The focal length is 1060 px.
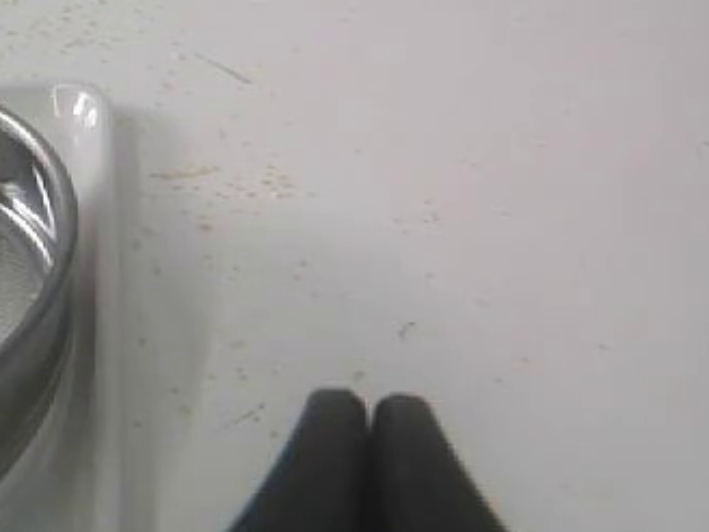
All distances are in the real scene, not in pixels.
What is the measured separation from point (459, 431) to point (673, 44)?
0.267 m

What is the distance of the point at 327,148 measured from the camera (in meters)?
0.444

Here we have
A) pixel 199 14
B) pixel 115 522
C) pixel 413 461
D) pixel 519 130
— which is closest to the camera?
pixel 413 461

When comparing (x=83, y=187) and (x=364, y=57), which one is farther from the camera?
(x=364, y=57)

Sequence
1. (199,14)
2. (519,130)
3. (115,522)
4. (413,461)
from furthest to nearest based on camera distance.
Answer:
(199,14) → (519,130) → (115,522) → (413,461)

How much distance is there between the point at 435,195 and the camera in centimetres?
42.0

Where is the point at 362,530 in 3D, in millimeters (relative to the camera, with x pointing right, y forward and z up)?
(1, 95, -23)

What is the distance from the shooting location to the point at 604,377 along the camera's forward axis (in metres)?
0.348

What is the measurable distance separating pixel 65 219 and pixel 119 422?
0.213 feet

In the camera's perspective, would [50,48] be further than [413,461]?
Yes

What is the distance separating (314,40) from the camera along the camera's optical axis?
513mm

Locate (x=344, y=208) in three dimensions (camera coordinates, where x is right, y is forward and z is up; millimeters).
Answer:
(-4, 414, 22)

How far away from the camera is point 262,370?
0.350 meters

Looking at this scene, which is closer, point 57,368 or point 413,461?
point 413,461

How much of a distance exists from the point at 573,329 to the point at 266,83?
0.197 metres

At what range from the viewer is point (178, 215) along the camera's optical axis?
0.411 metres

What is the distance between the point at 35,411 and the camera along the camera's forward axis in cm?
31.6

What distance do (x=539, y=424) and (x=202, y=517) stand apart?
0.346 feet

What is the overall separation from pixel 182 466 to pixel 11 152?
0.126 m

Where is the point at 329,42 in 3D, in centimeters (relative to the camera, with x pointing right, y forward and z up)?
(-1.2, 51.3, 10.9)

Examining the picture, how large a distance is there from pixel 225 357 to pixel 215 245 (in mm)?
58

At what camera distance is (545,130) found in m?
0.453

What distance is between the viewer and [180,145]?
44.6cm
